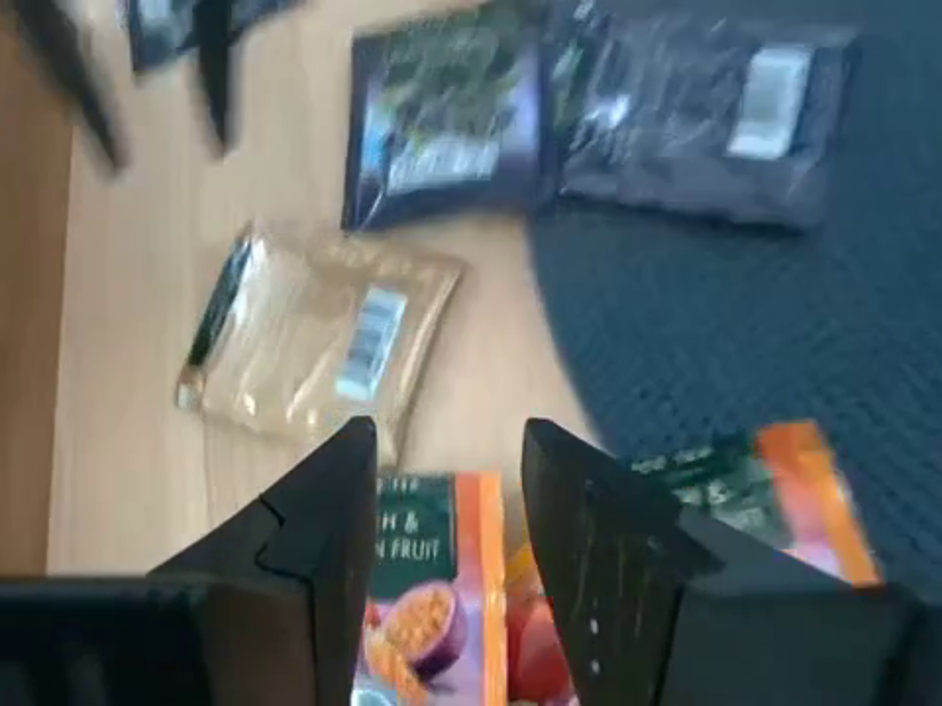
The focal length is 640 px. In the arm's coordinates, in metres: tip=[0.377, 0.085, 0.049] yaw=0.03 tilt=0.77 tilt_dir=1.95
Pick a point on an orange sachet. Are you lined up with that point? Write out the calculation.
Orange sachet: at (426, 591)
Spot straight below the gripper: (499, 494)
Offset right in the image ≈ -0.019 m
Offset up in the image ≈ -0.022 m
Image right, in the arm's axes = (cos(yaw), sin(yaw)) = (cos(0.03), sin(0.03)) = (1.000, 0.030)
Image up, in the arm's axes = (-sin(yaw), cos(yaw)) = (-0.030, 1.000)
Move = offset right * image right + offset up * image up = -0.019 * (1.000, 0.030) + (-0.022) * (-0.030, 1.000) = (-0.018, -0.023) m
Target = tip + move = (0.377, 0.085) + (-0.018, -0.023) = (0.359, 0.062) m
Distance to move = sqrt((-0.018)^2 + (-0.023)^2) = 0.029 m
Lined up (within 0.02 m)? 0.029 >= 0.02, so no
